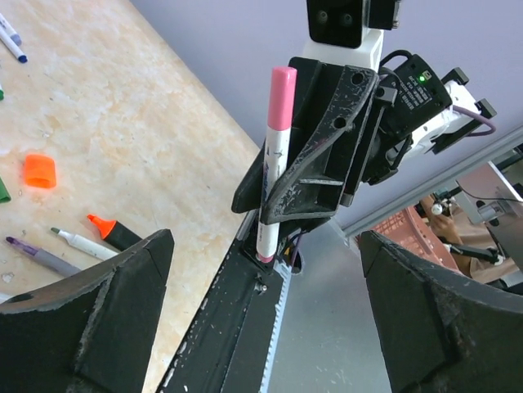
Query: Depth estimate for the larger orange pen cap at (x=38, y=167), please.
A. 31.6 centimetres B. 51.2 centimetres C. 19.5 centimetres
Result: A
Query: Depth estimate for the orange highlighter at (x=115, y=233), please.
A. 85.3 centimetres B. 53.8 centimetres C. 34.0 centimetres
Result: C
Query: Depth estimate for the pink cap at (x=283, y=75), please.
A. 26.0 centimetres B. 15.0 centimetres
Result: B
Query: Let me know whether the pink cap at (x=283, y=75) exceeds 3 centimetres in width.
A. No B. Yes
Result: A
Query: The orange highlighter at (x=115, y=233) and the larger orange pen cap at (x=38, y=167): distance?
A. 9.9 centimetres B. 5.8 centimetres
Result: A
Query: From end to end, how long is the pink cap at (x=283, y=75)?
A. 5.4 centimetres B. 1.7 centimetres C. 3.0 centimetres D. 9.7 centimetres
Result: C
